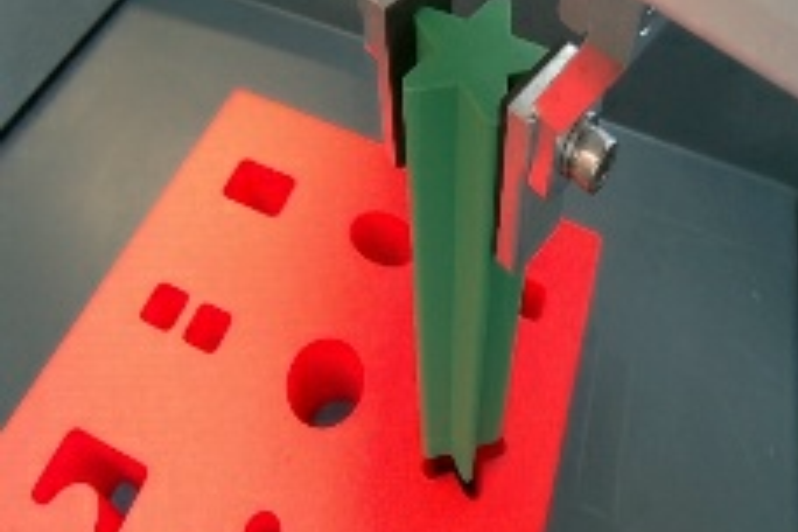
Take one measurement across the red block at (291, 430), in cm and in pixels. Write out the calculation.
Physical size: about 23.5 cm
Edge pixels: (39, 380), (550, 482)
Apparent size = sqrt((550 - 39)^2 + (482 - 380)^2) = 521 px
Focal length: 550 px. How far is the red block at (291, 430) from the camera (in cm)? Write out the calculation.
Depth = focal length * physical size / apparent size = 550 * 23.5 / 521 = 24.8 cm
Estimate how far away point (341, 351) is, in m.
0.27
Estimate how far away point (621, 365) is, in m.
0.32
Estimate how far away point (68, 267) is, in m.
0.33
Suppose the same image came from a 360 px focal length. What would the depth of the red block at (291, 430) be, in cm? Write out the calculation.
Depth = focal length * physical size / apparent size = 360 * 23.5 / 521 = 16.2 cm
